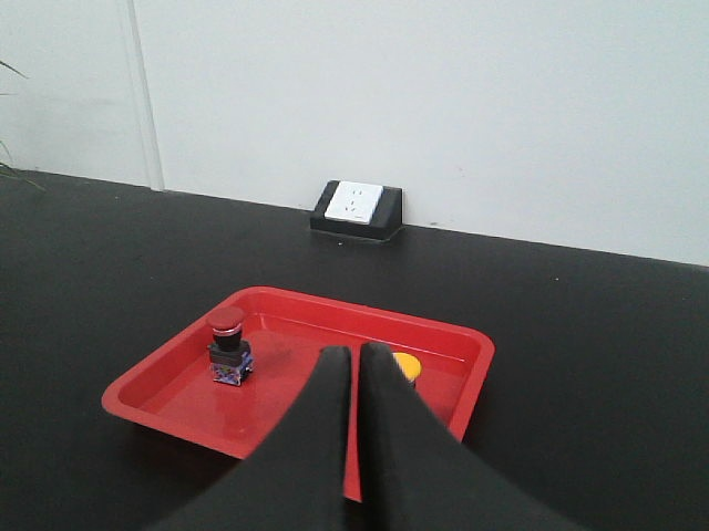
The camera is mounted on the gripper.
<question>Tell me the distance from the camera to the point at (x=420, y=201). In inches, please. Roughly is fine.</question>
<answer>38</answer>
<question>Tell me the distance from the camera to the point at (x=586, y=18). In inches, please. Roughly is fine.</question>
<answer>30</answer>
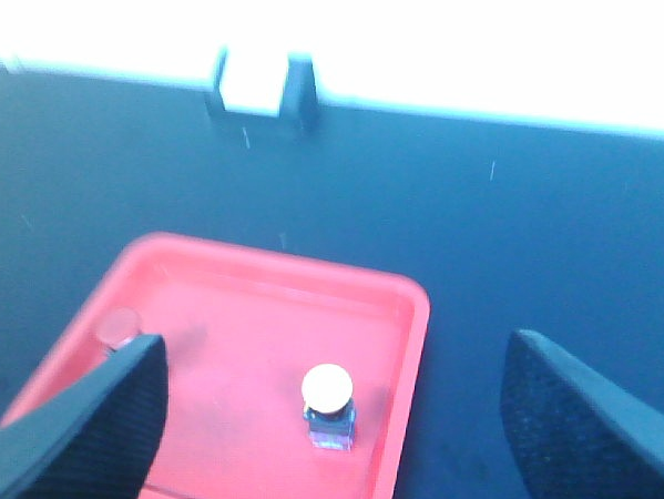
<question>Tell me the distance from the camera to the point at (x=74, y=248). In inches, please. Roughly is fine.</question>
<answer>27</answer>
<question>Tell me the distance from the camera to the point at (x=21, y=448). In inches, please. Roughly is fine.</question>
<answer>3</answer>
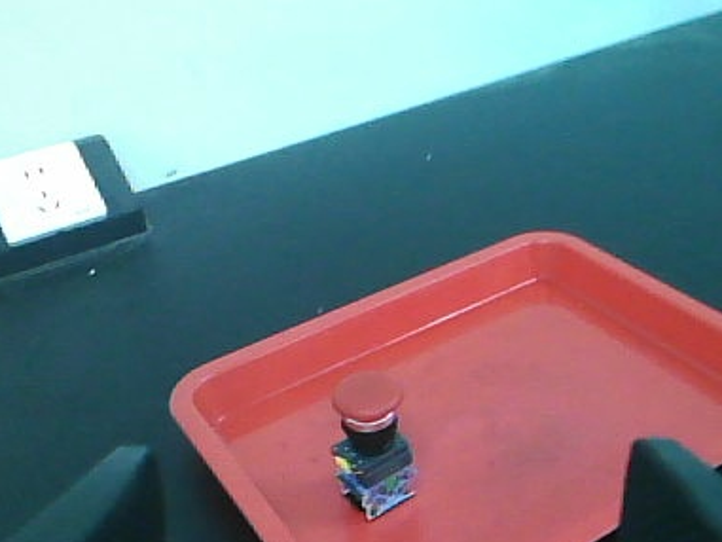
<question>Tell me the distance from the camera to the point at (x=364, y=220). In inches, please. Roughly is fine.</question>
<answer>33</answer>
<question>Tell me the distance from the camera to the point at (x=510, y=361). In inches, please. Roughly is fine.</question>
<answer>25</answer>
